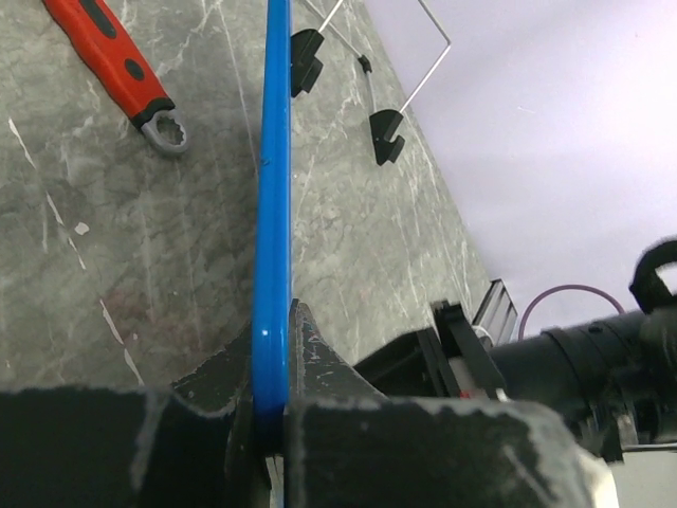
the surface at (370, 187) camera distance (cm): 50.7
the surface at (212, 170) camera range (cm): 31.2
camera range gap the surface at (581, 118) over the surface at (542, 343) (cm): 44.1
the surface at (621, 253) depth value (cm): 69.1
the surface at (655, 138) distance from lens (cm): 62.8
depth to the surface at (491, 158) (cm): 72.9
distance from the surface at (491, 158) to the surface at (621, 253) (cm): 23.2
